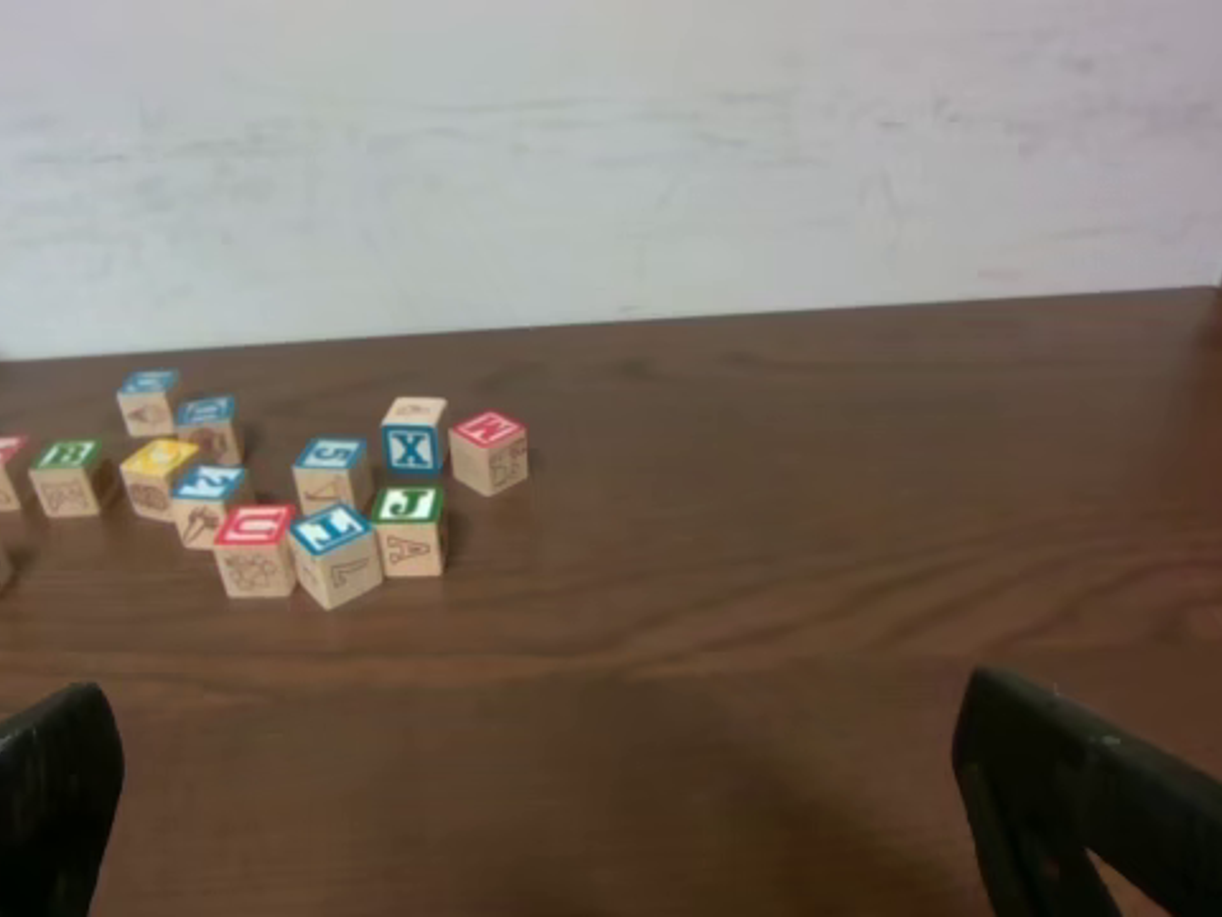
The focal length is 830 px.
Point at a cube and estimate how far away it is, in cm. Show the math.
Position in the image: (250, 543)
Edge pixels: (255, 505), (255, 597)
Size in pixels = 597 - 505 = 92 px
Actual size ~ 4.1 cm
Distance from the camera = focal length * actual size / size in pixels = 830 * 4.1 / 92 = 37.0 cm
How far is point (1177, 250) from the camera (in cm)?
60.7
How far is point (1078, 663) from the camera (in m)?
0.310
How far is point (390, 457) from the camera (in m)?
0.451
